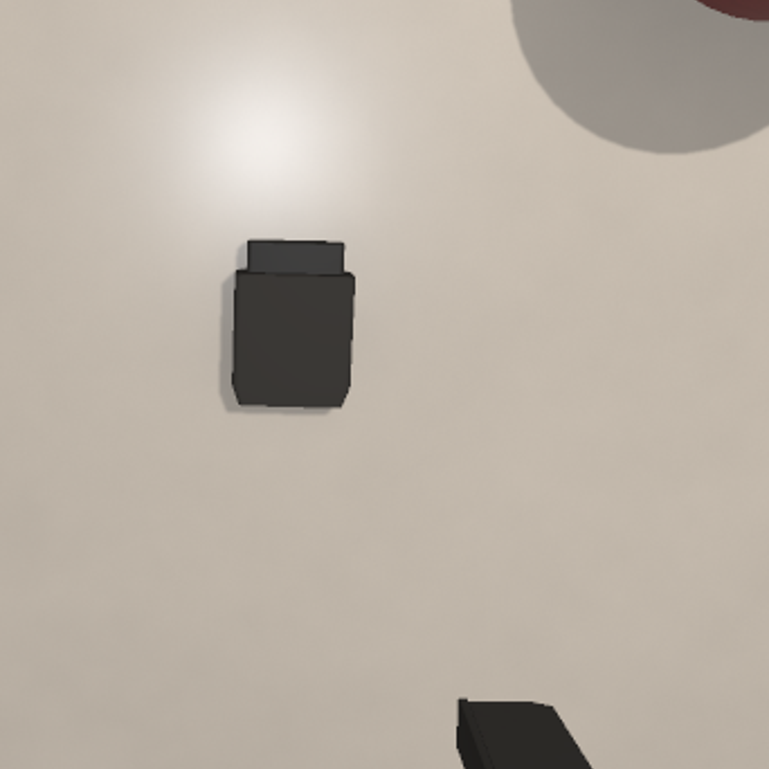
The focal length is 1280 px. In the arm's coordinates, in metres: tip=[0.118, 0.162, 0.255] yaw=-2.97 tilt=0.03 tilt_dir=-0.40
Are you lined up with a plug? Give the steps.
Plug: at (293, 324)
Where the gripper would land: (209, 236)
Error right in the picture ~ 0.025 m
Error up in the picture ~ -0.025 m
Picture right, in the arm's axes = (cos(yaw), sin(yaw)) = (cos(-2.97), sin(-2.97)) = (-0.985, -0.171)
Picture up, in the arm's axes = (-sin(yaw), cos(yaw)) = (0.171, -0.985)
Move = error right * picture right + error up * picture up = 0.025 * (-0.985, -0.171) + (-0.025) * (0.171, -0.985) = (-0.029, 0.020) m
Goal = tip + move = (0.118, 0.162) + (-0.029, 0.020) = (0.089, 0.182) m
Length of the move = sqrt((-0.029)**2 + 0.020**2) = 0.035 m
Lined up (within 0.02 m)? 0.035 >= 0.02, so no
